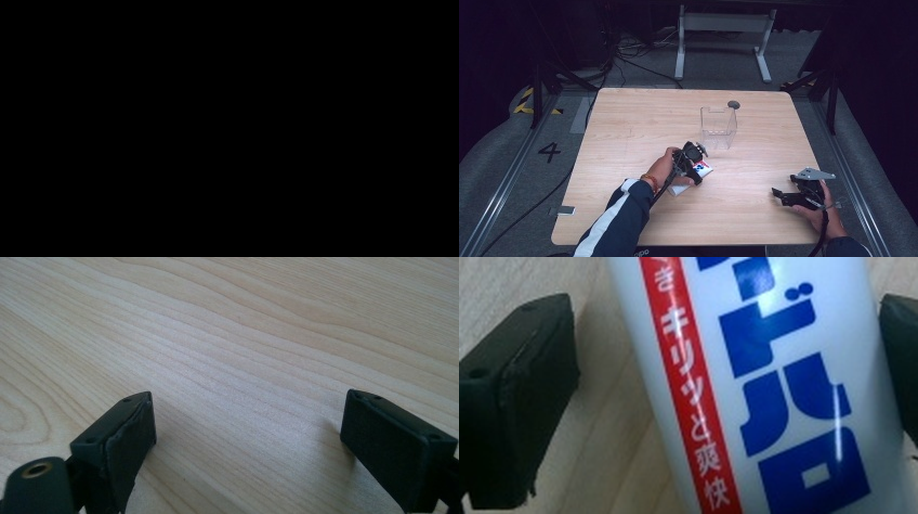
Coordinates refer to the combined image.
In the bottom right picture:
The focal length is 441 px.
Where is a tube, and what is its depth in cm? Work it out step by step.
Pixel: (759, 361)
Edge pixels: (643, 372), (877, 323)
Apparent size = √((877 - 643)² + (372 - 323)²) = 239 px
Real size ≈ 4.4 cm
Depth = focal length · real size / apparent size = 441 · 4.4 / 239 = 8.1 cm
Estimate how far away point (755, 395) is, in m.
0.083
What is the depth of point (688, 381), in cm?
8.3
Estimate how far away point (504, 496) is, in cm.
6.9
